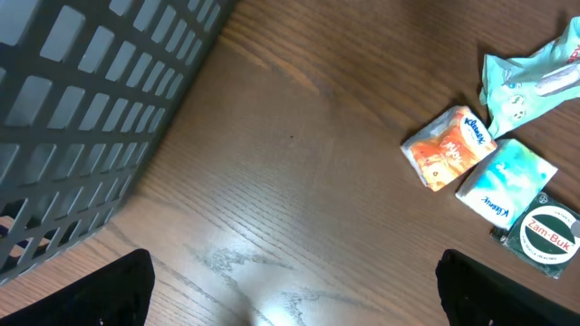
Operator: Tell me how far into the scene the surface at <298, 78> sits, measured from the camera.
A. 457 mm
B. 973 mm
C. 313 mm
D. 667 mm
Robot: C
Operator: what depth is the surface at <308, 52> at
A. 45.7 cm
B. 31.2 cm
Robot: B
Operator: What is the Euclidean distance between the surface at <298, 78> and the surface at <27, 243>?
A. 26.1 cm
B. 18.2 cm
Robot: A
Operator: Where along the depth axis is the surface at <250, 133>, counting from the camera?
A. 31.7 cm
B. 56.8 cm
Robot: A
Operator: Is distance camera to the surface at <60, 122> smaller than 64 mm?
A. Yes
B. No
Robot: B
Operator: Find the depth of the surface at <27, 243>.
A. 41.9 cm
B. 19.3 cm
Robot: B
